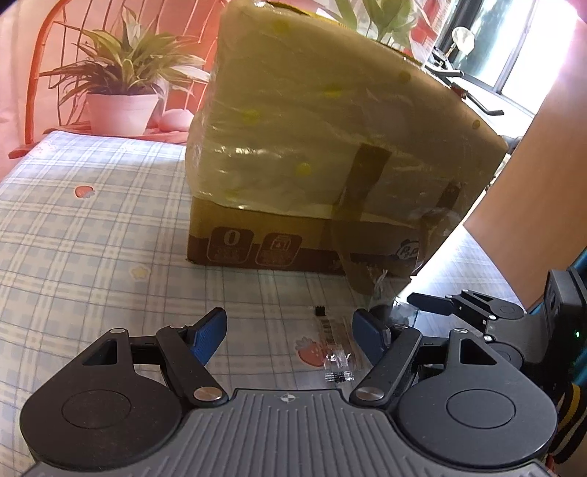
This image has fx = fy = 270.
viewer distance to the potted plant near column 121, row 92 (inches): 14.0
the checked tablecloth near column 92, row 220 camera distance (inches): 9.2
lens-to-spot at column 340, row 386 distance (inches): 8.1
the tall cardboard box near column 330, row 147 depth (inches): 7.0
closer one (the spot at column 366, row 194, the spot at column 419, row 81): spot at column 419, row 81
